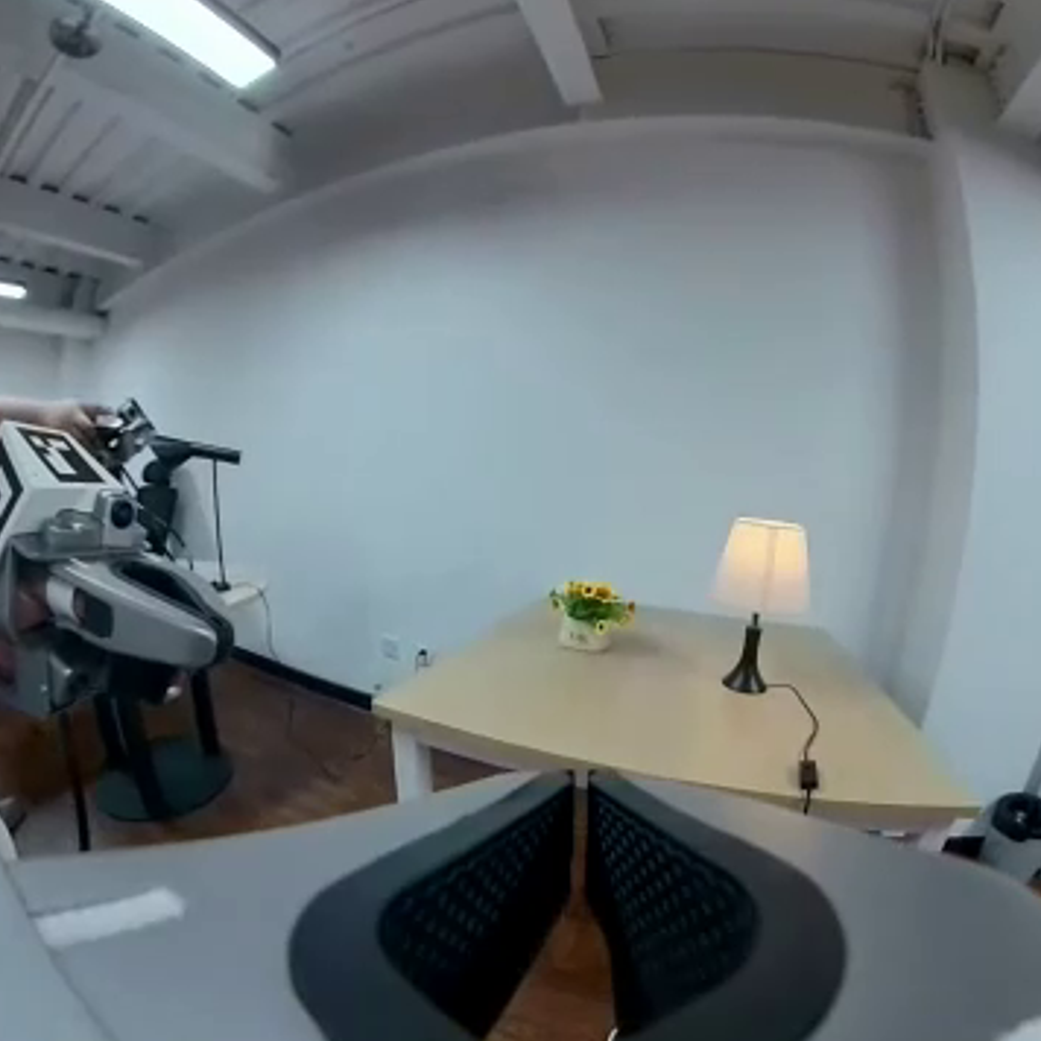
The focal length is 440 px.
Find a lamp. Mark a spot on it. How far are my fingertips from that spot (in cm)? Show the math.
Where the fingertips would meet: at (559, 766), depth ≈ 10.7 cm
Lamp: at (767, 557), depth ≈ 80.0 cm
Ahead = object depth - fingertip depth = 80.0 - 10.7 = 69.3 cm
Right of the fingertips ≈ 35.1 cm
Down from the fingertips ≈ -5.7 cm
Straight-line distance = sqrt(ahead^2 + right^2 + down^2) = sqrt(69.3^2 + 35.1^2 + (-5.7)^2) = 77.9 cm
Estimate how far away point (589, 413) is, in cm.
154.0
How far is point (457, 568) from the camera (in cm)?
177.1
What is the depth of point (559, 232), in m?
1.46
